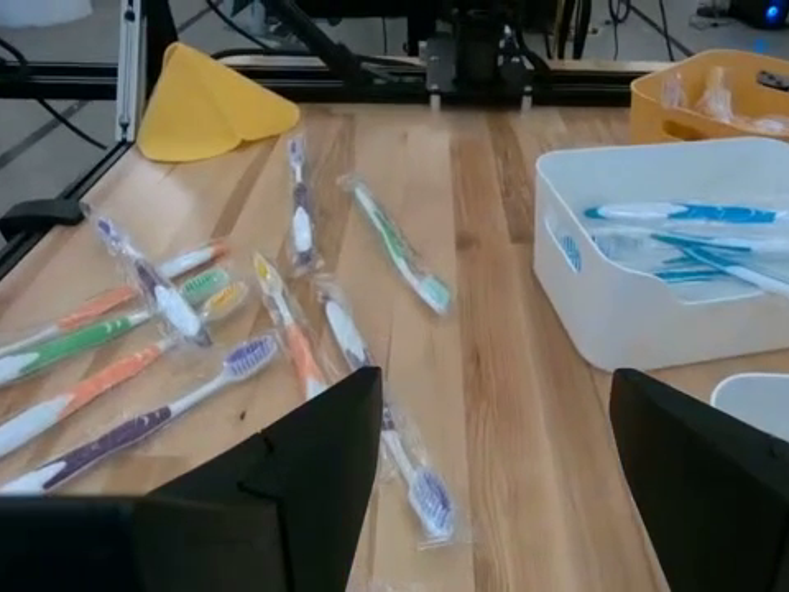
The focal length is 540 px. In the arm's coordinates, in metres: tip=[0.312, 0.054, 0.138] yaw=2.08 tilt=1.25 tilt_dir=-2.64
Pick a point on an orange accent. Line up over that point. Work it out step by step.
Orange accent: pixel (124, 369)
Going straight down, the gripper lands: below the image
Gap right in the image ~ -0.196 m
Gap up in the image ~ 0.140 m
Image right, in the arm's axes = (cos(yaw), sin(yaw)) = (cos(2.08), sin(2.08)) = (-0.487, 0.873)
Image up, in the arm's axes = (-sin(yaw), cos(yaw)) = (-0.873, -0.487)
Move = gap right * image right + gap up * image up = -0.196 * (-0.487, 0.873) + 0.140 * (-0.873, -0.487) = (-0.027, -0.239) m
New position = tip + move = (0.312, 0.054) + (-0.027, -0.239) = (0.285, -0.185) m
Distance to move = sqrt((-0.027)**2 + (-0.239)**2) = 0.241 m
Lined up before moving (within 0.02 m)? 0.241 >= 0.02, so no
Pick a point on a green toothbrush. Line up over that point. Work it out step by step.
Green toothbrush: pixel (13, 367)
Going straight down, the gripper lands: below the image
Gap right in the image ~ -0.255 m
Gap up in the image ~ 0.137 m
Image right, in the arm's axes = (cos(yaw), sin(yaw)) = (cos(2.08), sin(2.08)) = (-0.487, 0.873)
Image up, in the arm's axes = (-sin(yaw), cos(yaw)) = (-0.873, -0.487)
Move = gap right * image right + gap up * image up = -0.255 * (-0.487, 0.873) + 0.137 * (-0.873, -0.487) = (0.005, -0.289) m
New position = tip + move = (0.312, 0.054) + (0.005, -0.289) = (0.317, -0.235) m
Distance to move = sqrt(0.005**2 + (-0.289)**2) = 0.289 m
Lined up before moving (within 0.02 m)? 0.289 >= 0.02, so no
